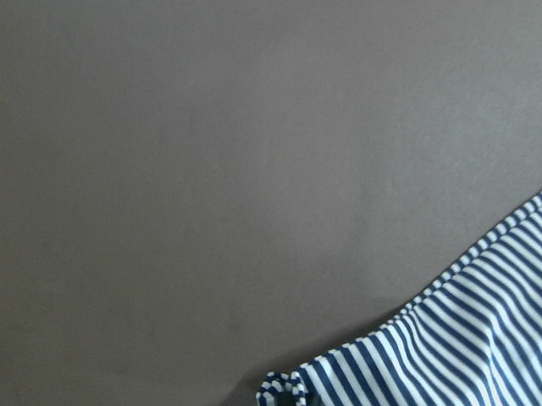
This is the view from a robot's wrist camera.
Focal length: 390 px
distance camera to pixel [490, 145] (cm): 20.0
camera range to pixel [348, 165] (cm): 18.9
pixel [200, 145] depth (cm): 18.1
